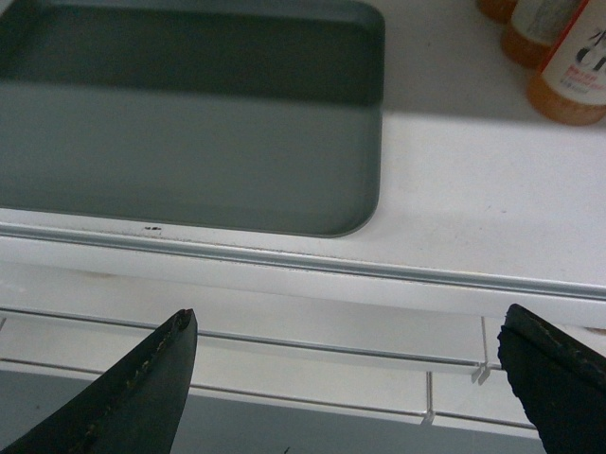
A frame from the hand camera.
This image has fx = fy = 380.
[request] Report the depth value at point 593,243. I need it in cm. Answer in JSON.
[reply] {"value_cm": 24.8}
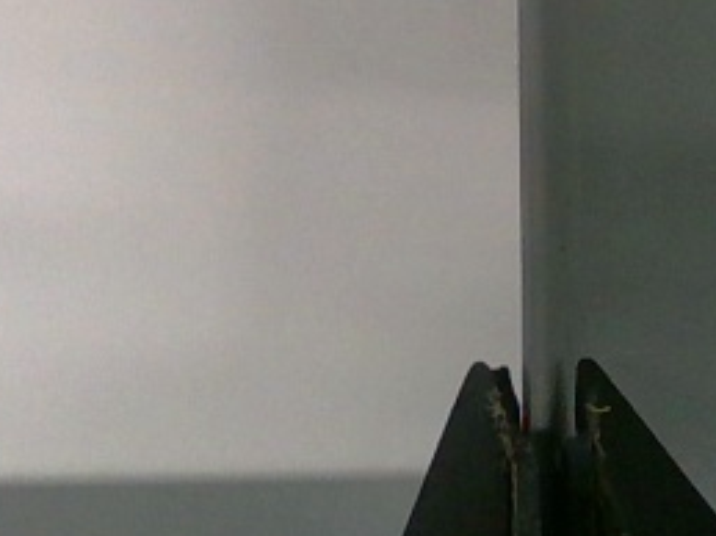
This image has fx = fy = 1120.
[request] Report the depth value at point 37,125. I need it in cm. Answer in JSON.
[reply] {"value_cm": 22.7}
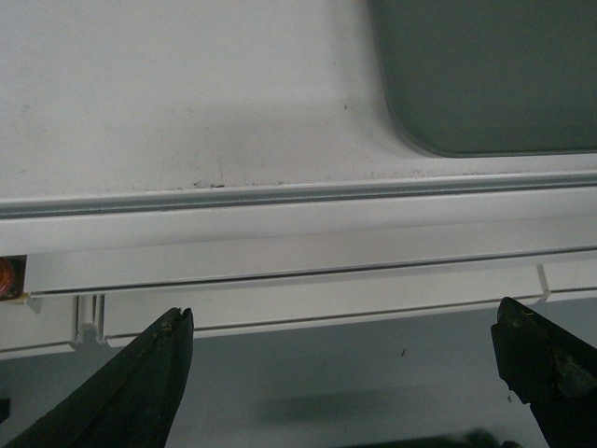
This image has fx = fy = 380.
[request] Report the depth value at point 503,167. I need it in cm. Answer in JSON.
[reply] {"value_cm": 19.7}
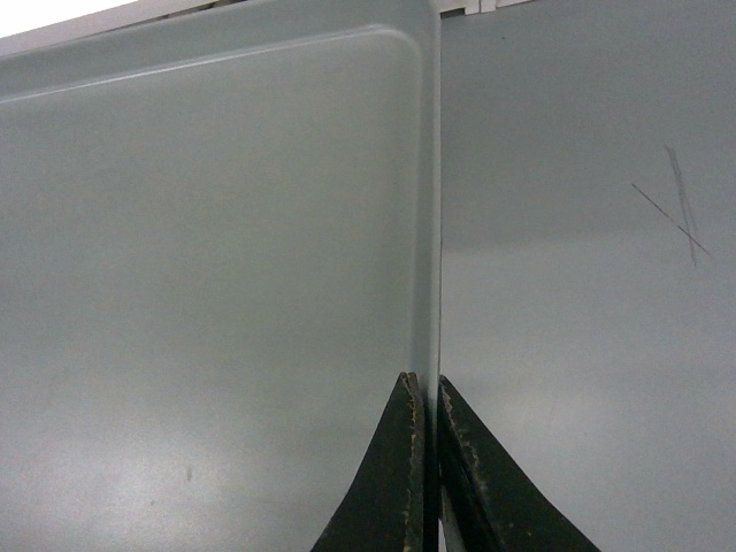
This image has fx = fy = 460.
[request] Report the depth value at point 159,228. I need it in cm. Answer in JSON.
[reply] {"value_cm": 15.3}
